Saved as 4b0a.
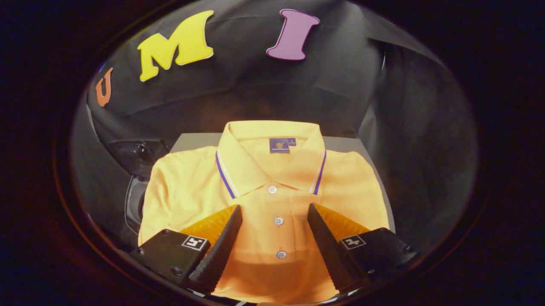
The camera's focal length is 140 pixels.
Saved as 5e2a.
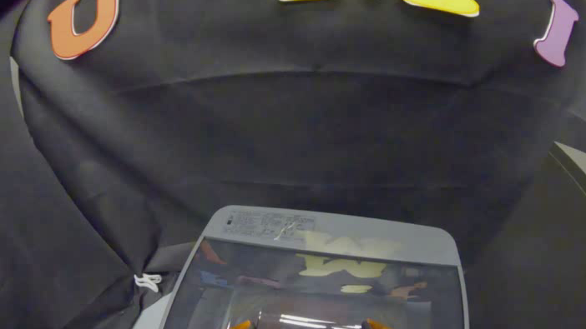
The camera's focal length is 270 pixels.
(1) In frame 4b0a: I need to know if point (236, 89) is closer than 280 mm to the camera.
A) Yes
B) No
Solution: B
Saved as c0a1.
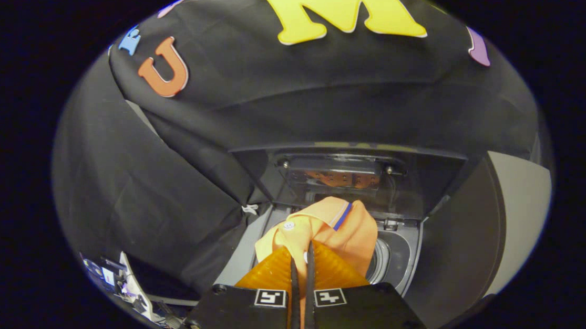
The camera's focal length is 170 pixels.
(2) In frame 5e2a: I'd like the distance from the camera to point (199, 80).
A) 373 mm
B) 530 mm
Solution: B
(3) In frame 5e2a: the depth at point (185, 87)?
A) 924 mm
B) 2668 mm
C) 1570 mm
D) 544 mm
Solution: D
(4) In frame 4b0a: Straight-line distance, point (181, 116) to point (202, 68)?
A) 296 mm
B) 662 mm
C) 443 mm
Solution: A
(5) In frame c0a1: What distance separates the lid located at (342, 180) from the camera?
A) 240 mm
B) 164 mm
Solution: A
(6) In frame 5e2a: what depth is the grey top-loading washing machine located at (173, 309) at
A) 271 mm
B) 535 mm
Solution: A
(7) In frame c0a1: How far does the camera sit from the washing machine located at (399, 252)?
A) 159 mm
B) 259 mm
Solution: B
